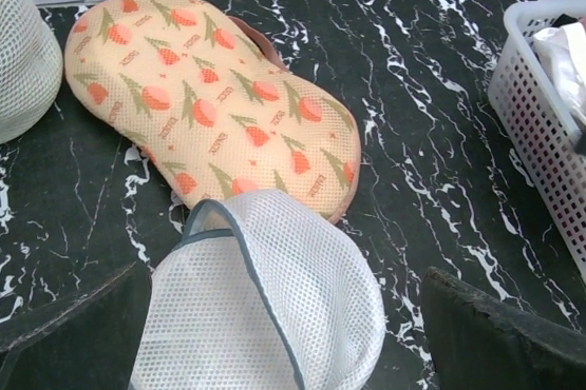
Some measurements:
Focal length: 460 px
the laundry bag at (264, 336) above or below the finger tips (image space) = below
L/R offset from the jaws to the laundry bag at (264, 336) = left by 17 mm
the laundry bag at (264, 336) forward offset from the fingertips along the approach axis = 74 mm
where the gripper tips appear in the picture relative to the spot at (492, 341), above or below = above
